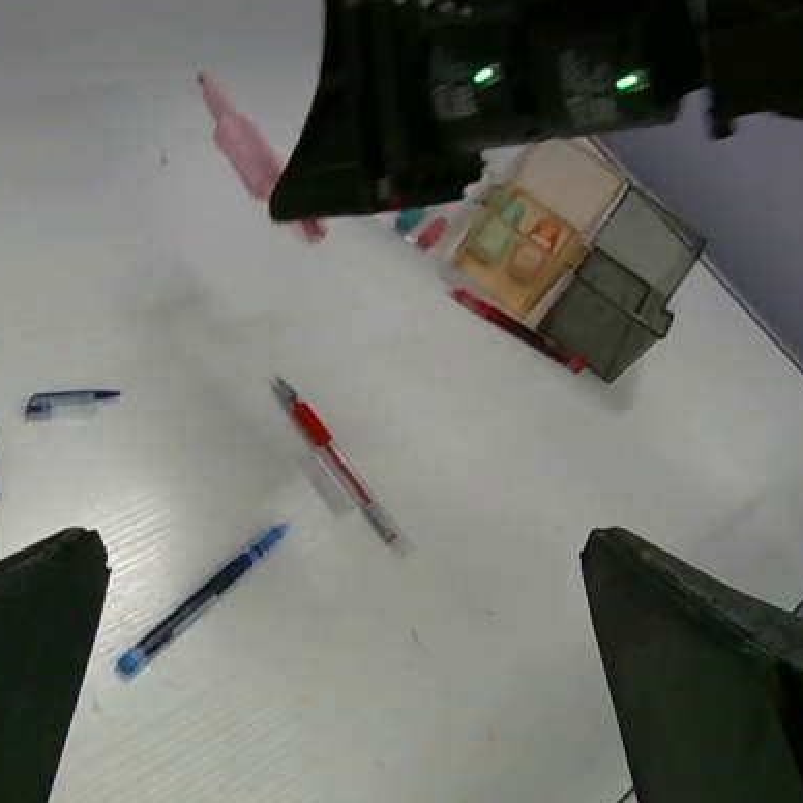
On a round trip from its current spot to the blue pen located at (164, 634) and back, does the gripper's outbound leg head left in the camera view?
(A) no
(B) yes
=> (B) yes
Which arrow key, left or right, moves a cursor on this image from the red pen located at (315, 431) toward the blue pen located at (164, 634)?
(A) right
(B) left
=> (B) left
Suppose the image is rotated 180 degrees. Which of the red pen located at (315, 431) or the blue pen located at (164, 634) would end up nearer the bottom edge?
(A) the blue pen
(B) the red pen
=> (B) the red pen
